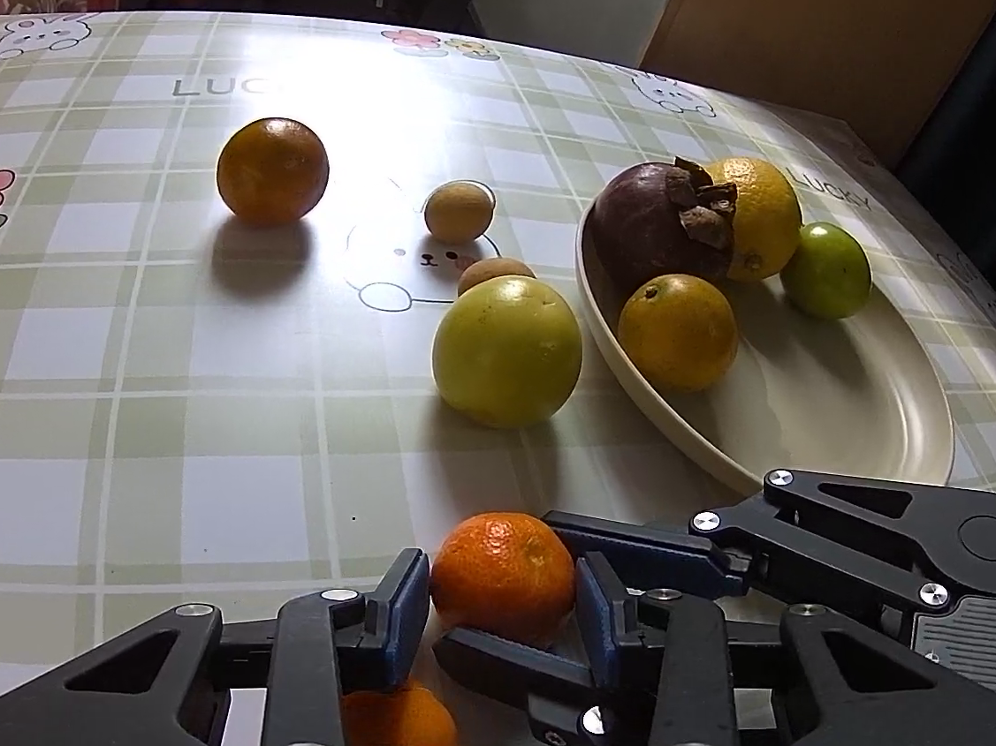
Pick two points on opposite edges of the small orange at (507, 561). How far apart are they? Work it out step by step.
Actual size ≈ 2.9 cm
Opposite edges: (494, 633), (517, 512)
Apparent size = √((517 − 494)² + (633 − 512)²) = 123 px
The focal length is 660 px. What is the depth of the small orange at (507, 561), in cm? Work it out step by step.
Distance from the camera = focal length × actual size / apparent size = 660 × 2.9 / 123 = 15.6 cm
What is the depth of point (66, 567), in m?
0.145
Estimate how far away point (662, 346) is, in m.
0.217
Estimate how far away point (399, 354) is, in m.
0.222
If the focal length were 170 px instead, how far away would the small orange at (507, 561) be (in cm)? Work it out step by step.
Distance from the camera = focal length × actual size / apparent size = 170 × 2.9 / 123 = 4.0 cm
